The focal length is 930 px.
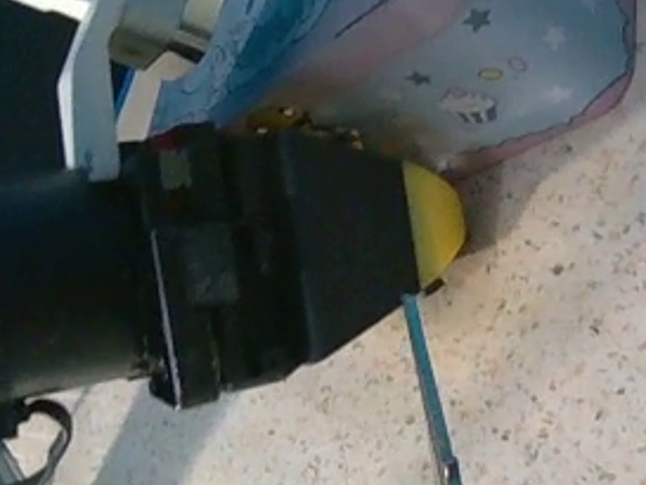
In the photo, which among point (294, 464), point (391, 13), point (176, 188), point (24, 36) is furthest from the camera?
point (24, 36)

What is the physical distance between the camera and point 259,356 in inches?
9.48

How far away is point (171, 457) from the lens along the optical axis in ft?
1.436

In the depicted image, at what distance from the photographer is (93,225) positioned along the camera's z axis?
0.233 meters

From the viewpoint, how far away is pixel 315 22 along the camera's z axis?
0.766ft

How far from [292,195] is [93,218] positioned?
0.048 meters

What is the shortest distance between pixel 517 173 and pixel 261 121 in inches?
3.07

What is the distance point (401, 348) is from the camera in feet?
0.989

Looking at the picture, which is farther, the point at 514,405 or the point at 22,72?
the point at 22,72

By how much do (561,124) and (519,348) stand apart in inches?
2.53

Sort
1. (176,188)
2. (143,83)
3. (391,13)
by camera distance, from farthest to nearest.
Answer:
(143,83), (176,188), (391,13)

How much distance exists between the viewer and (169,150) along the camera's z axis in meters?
0.232

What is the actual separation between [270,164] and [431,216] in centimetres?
5.1

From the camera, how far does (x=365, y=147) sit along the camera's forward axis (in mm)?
270

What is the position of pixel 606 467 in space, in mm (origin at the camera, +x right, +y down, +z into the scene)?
(66, 52, 210)

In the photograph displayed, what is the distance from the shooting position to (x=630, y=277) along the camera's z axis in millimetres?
221

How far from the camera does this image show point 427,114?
252 millimetres

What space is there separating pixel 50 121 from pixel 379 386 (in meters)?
0.577

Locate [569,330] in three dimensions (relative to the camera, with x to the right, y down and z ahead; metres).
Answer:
(0.064, 0.023, 0.235)

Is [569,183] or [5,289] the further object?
[569,183]

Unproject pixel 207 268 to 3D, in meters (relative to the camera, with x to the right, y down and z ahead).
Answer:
(-0.026, 0.006, 0.222)

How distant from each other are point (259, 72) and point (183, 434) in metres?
0.227

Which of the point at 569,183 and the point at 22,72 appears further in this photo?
the point at 22,72
